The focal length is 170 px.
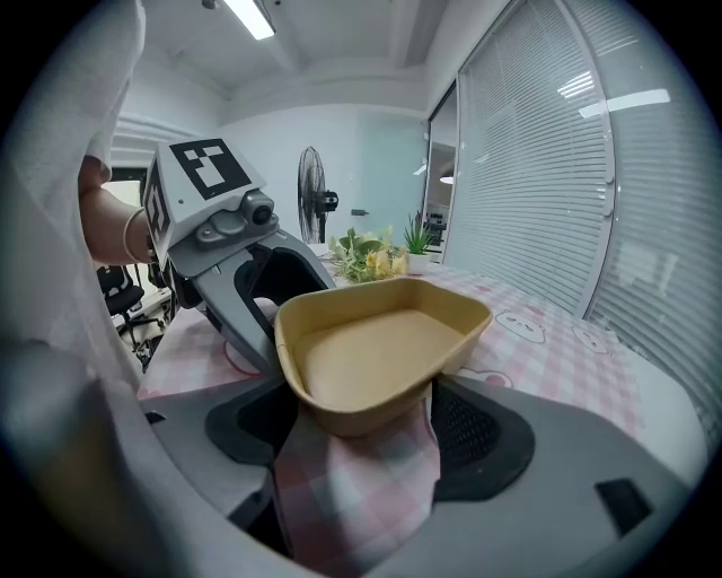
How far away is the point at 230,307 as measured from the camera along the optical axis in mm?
93

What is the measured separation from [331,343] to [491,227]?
1.037m

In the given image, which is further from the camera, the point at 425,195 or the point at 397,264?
the point at 425,195

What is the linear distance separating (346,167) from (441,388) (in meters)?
2.361

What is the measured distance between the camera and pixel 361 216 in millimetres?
2050

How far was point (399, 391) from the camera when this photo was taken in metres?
0.065

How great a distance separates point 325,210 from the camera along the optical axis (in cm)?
122.0

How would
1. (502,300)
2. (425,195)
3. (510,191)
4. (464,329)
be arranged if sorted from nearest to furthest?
1. (464,329)
2. (502,300)
3. (510,191)
4. (425,195)

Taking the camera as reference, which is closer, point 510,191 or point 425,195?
point 510,191

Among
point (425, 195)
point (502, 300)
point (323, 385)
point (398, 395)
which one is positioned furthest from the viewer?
point (425, 195)

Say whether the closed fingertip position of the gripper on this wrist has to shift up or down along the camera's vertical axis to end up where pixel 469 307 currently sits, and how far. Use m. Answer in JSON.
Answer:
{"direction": "up", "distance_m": 0.039}

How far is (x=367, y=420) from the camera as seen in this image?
0.077m

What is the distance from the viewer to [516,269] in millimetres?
612

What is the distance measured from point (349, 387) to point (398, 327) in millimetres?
62

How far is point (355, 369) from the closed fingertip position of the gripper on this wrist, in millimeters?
19

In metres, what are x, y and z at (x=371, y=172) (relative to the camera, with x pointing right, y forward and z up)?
(0.092, 1.840, 1.454)

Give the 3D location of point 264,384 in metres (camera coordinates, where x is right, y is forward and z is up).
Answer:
(-0.042, 0.061, -0.040)

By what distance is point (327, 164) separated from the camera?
180.7 cm

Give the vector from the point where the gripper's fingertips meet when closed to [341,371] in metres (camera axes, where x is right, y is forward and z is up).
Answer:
(-0.010, 0.014, -0.009)

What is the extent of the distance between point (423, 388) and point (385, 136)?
2.517 m

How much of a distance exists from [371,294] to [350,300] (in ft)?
0.084

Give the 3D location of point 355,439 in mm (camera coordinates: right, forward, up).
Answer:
(-5, 81, -88)

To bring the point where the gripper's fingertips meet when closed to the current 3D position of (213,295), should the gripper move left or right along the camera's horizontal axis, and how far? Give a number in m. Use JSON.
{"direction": "left", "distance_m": 0.090}

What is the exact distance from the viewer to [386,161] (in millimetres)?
1785

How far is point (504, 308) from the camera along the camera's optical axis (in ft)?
0.797

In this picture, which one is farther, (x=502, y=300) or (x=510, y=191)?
(x=510, y=191)

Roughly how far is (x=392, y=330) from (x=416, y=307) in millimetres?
38
